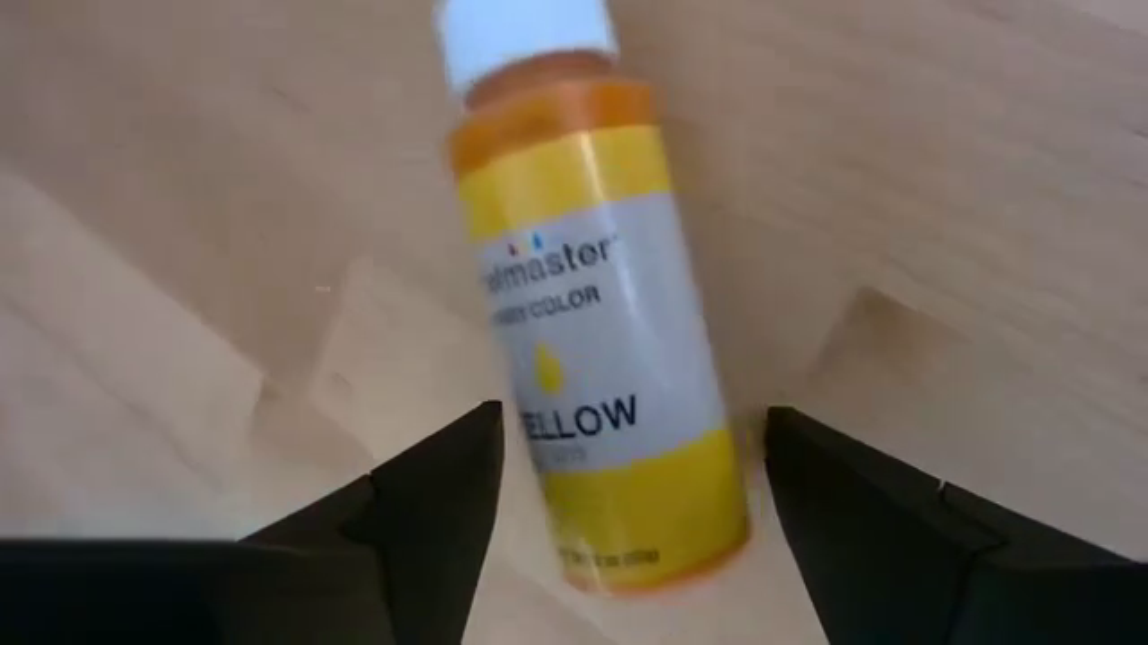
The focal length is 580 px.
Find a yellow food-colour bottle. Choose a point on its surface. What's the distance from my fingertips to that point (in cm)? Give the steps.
Where the fingertips would meet: pixel (633, 430), depth ≈ 11.0 cm
Yellow food-colour bottle: pixel (592, 323), depth ≈ 7.8 cm
Ahead = object depth - fingertip depth = 7.8 - 11.0 = -3.2 cm
Right of the fingertips ≈ -0.8 cm
Down from the fingertips ≈ -2.0 cm
Total distance = sqrt(ahead^2 + right^2 + down^2) = sqrt((-3.2)^2 + (-0.8)^2 + (-2.0)^2) = 3.9 cm
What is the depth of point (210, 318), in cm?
15.6
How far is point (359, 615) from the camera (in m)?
0.053
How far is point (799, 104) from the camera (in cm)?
9.2
